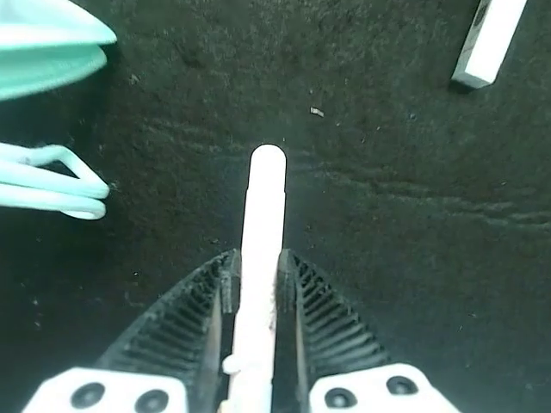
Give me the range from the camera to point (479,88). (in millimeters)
around 217 mm
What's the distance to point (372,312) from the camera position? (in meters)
around 0.225 m
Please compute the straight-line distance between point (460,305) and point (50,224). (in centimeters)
around 23.7 cm
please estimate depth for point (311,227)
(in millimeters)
around 221 mm
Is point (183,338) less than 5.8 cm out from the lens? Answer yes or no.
no
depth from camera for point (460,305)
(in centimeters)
around 22.7 cm
